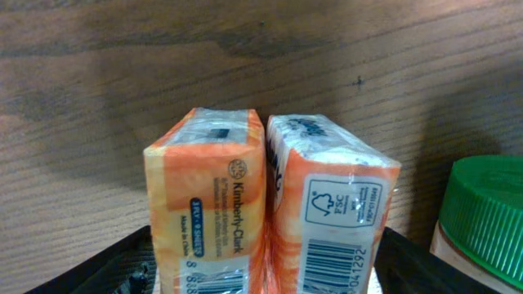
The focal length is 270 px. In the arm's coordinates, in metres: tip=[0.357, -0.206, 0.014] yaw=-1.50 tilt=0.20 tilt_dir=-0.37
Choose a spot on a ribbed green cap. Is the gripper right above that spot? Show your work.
Ribbed green cap: at (482, 208)
Spot straight below the gripper: (257, 208)
Offset right in the picture ~ 0.069 m
Offset up in the picture ~ 0.018 m
Picture right, in the arm's axes = (cos(yaw), sin(yaw)) = (cos(-1.50), sin(-1.50)) = (0.071, -0.997)
Picture up, in the arm's axes = (-sin(yaw), cos(yaw)) = (0.997, 0.071)
Move = offset right * picture right + offset up * picture up = 0.069 * (0.071, -0.997) + 0.018 * (0.997, 0.071) = (0.023, -0.068) m
Target = tip + move = (0.357, -0.206) + (0.023, -0.068) = (0.380, -0.274) m
Distance to move = sqrt(0.023**2 + (-0.068)**2) = 0.072 m
Lined up (within 0.02 m)? 0.072 >= 0.02, so no
